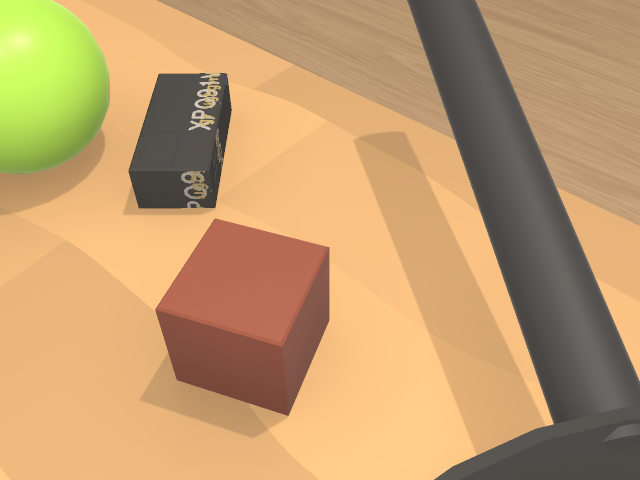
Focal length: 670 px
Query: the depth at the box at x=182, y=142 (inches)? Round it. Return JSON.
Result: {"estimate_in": 10}
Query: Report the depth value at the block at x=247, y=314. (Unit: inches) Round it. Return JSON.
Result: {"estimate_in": 7}
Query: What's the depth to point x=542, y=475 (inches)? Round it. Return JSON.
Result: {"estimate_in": 6}
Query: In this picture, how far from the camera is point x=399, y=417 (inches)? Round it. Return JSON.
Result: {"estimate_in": 8}
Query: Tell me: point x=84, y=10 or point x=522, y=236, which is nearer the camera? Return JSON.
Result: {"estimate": "point x=522, y=236"}
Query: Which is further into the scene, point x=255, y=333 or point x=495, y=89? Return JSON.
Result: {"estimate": "point x=495, y=89"}
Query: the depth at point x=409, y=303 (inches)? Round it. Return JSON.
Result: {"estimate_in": 9}
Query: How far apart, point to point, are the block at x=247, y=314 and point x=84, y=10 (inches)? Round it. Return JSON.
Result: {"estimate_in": 10}
